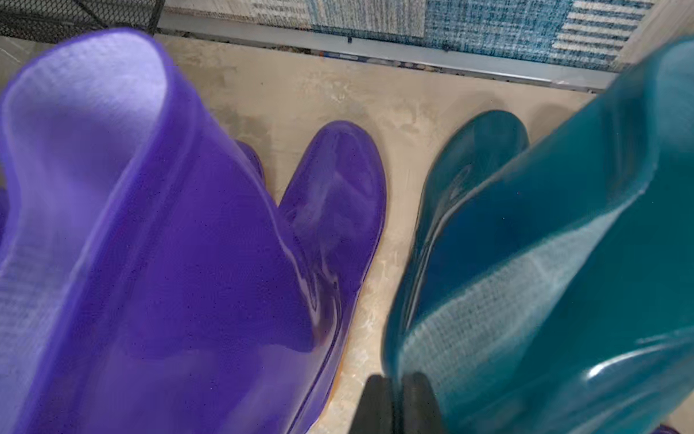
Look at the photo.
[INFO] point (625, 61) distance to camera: 15 inches
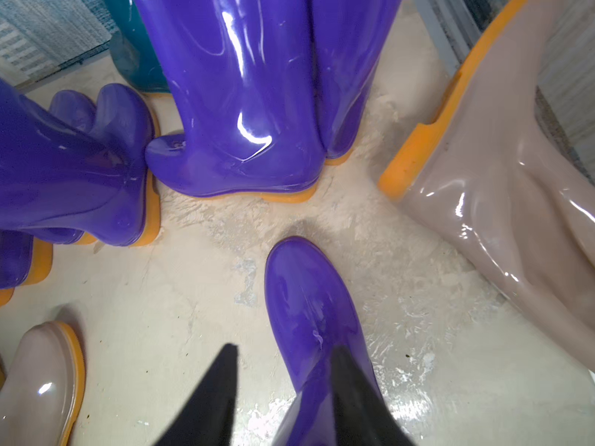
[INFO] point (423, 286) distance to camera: 11 inches
